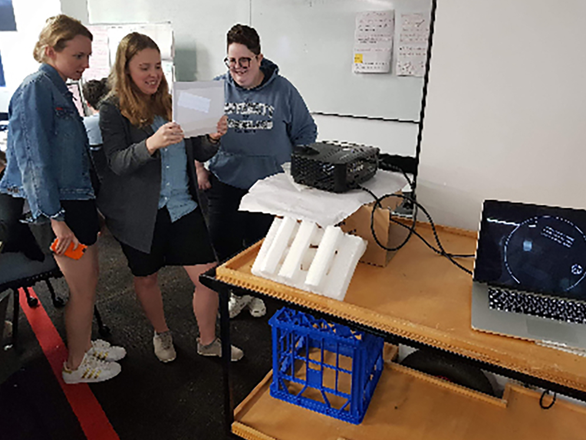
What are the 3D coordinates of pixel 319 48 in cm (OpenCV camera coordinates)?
(19, -122, 318)

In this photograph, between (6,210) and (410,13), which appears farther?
(410,13)

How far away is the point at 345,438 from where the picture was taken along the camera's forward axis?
4.53ft

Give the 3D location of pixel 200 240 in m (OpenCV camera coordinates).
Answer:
(-0.38, 0.08, 1.86)

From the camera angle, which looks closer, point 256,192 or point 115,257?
point 256,192

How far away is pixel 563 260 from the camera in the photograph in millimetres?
1078

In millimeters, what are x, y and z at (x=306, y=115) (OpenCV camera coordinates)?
(63, -496, 2128)

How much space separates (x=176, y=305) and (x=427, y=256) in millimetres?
1707

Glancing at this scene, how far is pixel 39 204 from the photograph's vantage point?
58.6 inches

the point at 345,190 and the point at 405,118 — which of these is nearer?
the point at 345,190

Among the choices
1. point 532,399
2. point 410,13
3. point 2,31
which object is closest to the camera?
point 532,399

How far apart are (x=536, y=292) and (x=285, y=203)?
0.67m

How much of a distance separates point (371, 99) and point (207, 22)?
1.62 metres

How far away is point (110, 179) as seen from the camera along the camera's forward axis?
5.64ft

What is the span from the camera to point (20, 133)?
1.46 meters

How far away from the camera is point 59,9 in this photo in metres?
4.63

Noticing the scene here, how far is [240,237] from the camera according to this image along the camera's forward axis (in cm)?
220

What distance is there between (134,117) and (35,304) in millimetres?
1542

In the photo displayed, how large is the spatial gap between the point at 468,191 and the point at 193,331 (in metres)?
1.54

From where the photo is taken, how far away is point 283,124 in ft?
6.78

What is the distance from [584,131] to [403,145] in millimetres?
1763

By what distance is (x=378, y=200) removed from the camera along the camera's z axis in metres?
1.25

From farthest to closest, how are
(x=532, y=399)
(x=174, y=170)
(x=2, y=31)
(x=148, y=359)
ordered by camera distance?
(x=2, y=31) → (x=148, y=359) → (x=174, y=170) → (x=532, y=399)
